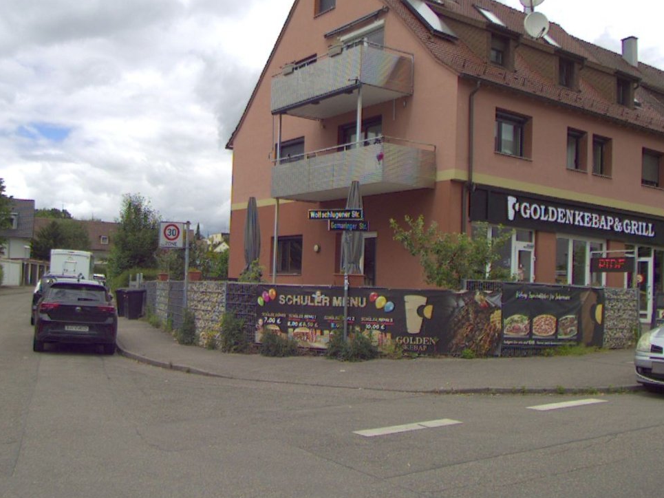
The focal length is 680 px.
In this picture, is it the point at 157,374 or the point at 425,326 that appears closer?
the point at 157,374

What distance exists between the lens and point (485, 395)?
954cm

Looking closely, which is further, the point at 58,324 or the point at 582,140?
the point at 582,140

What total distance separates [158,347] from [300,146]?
1248cm

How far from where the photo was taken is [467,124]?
20026 millimetres

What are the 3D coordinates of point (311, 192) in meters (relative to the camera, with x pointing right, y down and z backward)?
(-0.72, -1.78, -22.22)

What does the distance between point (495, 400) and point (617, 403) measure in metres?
1.44

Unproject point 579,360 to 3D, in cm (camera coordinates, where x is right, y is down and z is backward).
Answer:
(424, 188, -1282)

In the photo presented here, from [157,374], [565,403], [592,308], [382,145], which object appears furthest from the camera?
[382,145]

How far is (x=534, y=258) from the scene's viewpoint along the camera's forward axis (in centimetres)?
2222

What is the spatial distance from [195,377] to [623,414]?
559cm

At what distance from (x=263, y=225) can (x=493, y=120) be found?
904cm

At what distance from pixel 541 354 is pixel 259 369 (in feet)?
17.9

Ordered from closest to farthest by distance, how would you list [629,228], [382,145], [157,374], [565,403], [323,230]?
[565,403], [157,374], [382,145], [323,230], [629,228]

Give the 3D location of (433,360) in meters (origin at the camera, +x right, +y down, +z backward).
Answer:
(1.70, 1.85, -12.19)

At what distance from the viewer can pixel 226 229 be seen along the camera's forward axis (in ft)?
91.9

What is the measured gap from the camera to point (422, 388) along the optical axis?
32.9 feet

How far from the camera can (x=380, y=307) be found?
13.3 meters

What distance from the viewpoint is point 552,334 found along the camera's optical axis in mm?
14397

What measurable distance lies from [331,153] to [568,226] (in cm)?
784

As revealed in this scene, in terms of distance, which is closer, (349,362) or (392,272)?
(349,362)

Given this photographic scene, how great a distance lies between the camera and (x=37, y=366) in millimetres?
10306

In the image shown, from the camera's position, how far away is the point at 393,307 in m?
13.2
